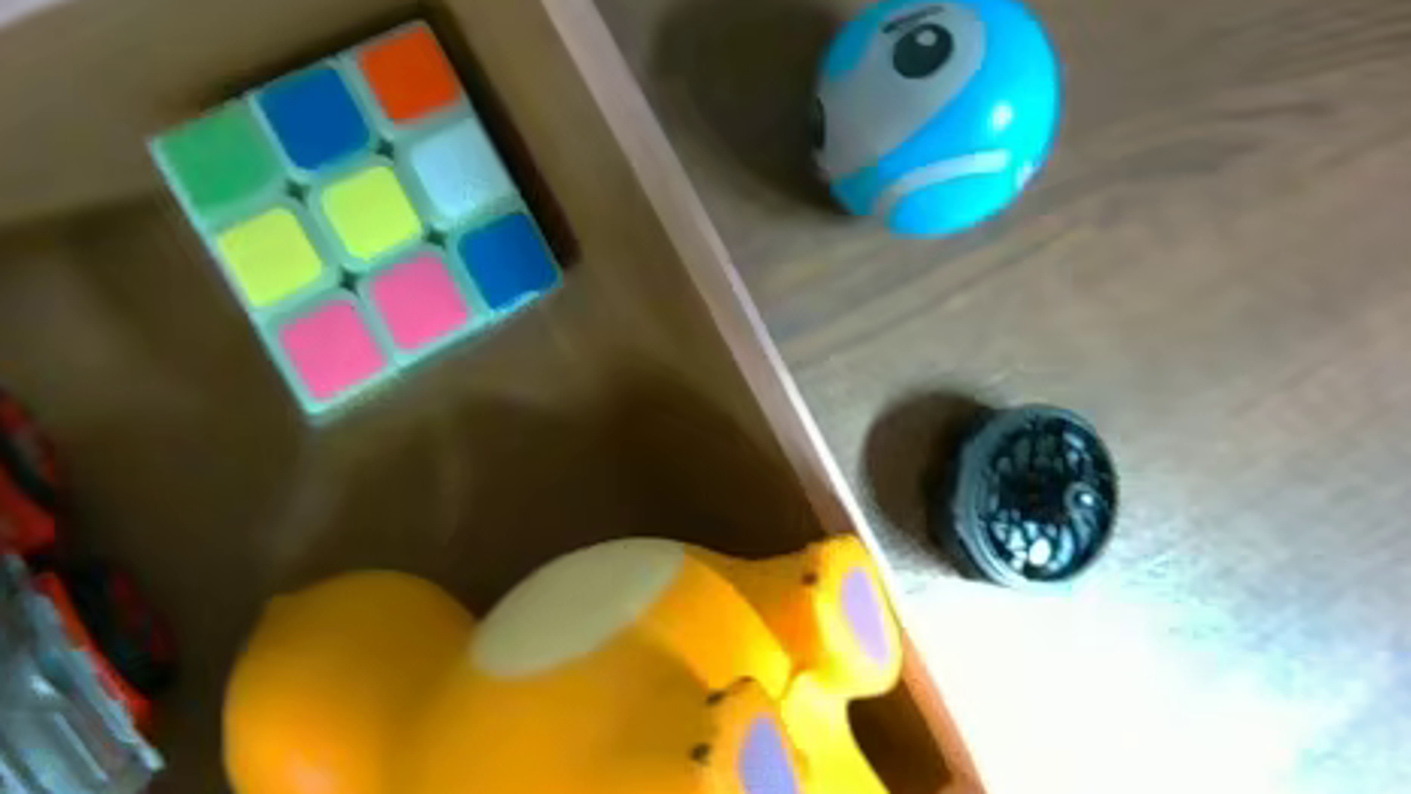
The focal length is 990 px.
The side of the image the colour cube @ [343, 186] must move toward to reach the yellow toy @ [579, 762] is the right.
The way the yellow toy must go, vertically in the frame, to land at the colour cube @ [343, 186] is up.
